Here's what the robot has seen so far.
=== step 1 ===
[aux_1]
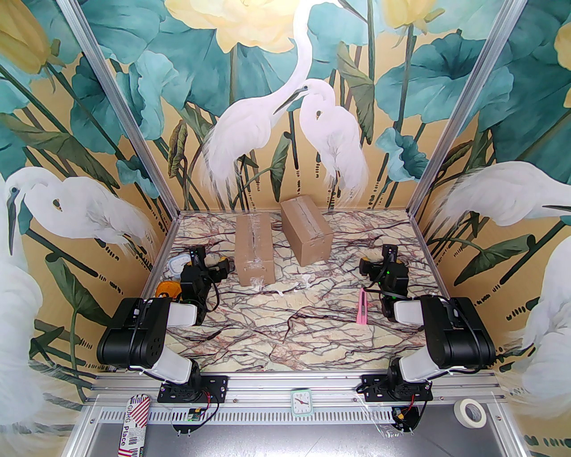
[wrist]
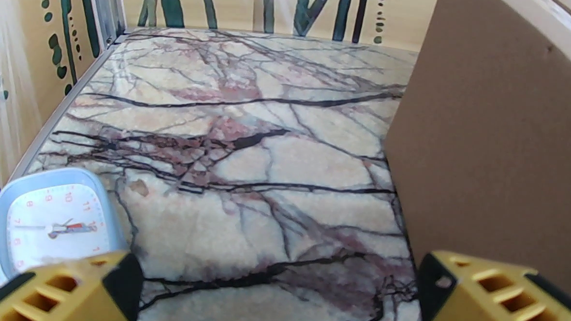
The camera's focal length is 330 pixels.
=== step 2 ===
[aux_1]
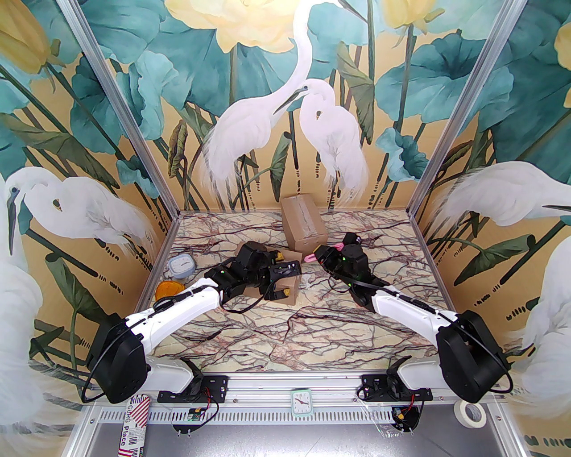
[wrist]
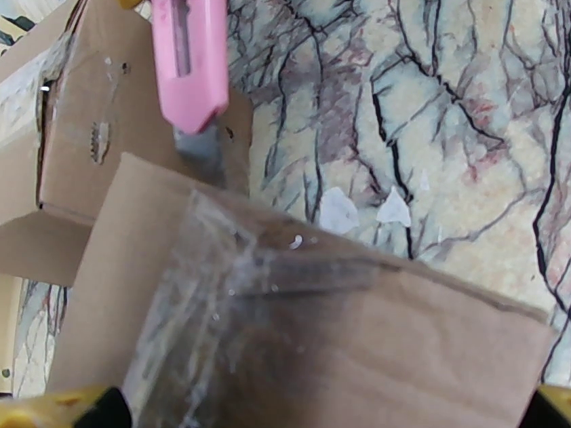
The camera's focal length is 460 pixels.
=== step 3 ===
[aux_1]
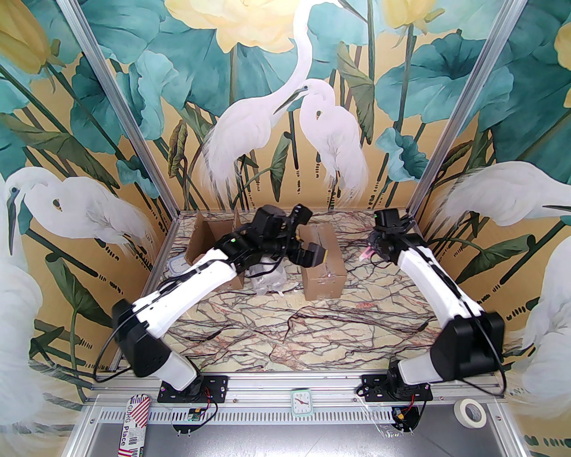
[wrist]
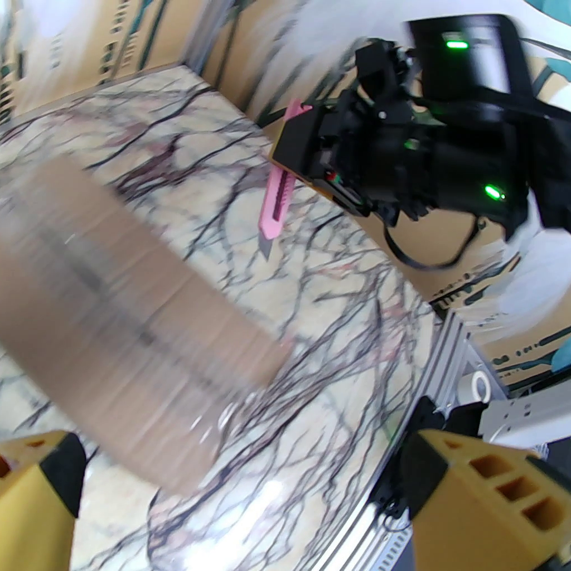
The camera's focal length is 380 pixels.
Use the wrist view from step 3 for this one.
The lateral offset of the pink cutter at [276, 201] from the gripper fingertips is 0.041 meters to the right.
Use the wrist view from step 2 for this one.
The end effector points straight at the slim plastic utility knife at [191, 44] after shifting 0.028 meters to the left and 0.066 meters up.
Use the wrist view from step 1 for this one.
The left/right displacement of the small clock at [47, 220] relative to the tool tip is 0.140 meters to the left.
